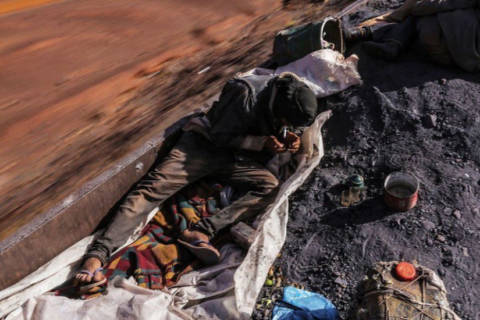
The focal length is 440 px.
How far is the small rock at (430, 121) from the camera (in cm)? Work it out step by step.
Opposite edges: (422, 120), (436, 120)
Real size ≈ 14.2 cm
Size in the image = 436 - 422 = 14 px
Depth = focal length * real size / size in the image = 440 * 14.2 / 14 = 446.3 cm
